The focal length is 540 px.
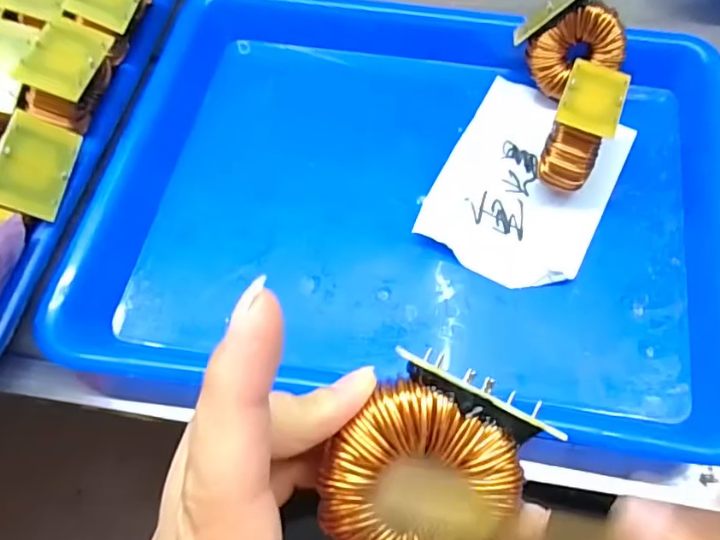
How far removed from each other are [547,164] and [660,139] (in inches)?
3.60

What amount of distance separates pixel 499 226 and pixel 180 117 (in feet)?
0.657

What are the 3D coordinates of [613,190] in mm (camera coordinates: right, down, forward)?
(148, -46, 297)

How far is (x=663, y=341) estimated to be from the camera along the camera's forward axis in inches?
10.07

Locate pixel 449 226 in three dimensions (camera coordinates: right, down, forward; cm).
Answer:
(5.0, -2.4, 29.4)

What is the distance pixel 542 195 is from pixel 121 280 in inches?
9.28

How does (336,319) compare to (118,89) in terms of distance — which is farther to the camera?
(118,89)

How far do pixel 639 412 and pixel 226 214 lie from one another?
24.3 cm

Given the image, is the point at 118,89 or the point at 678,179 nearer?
the point at 678,179

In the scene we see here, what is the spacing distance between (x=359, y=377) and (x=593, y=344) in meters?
0.164

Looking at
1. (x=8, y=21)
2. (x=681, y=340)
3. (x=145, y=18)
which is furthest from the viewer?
(x=145, y=18)

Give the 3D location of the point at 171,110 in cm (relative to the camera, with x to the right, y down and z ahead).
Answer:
(-10.9, -9.4, 33.6)

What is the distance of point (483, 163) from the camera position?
0.312 m

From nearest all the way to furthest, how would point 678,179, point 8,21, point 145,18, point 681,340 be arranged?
1. point 681,340
2. point 678,179
3. point 8,21
4. point 145,18

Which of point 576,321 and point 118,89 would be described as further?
point 118,89

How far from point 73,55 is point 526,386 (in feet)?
0.950

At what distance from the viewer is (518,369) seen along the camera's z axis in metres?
0.262

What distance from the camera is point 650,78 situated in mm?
322

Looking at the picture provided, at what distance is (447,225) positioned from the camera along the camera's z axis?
294mm

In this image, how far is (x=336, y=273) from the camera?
29.9cm

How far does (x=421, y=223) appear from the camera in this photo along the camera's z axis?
0.959 feet

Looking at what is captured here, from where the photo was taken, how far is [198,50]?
35.0cm

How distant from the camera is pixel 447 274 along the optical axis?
287 mm
